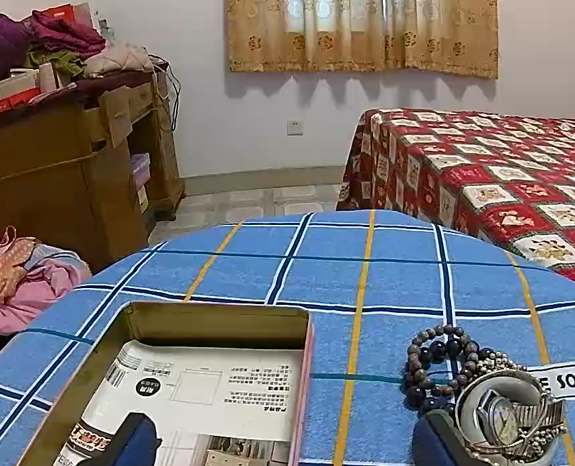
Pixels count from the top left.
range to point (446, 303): 344 millimeters
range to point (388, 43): 2015 millimeters
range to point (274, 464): 217 millimeters
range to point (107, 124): 1109 millimeters
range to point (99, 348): 263 millimeters
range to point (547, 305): 313 millimeters
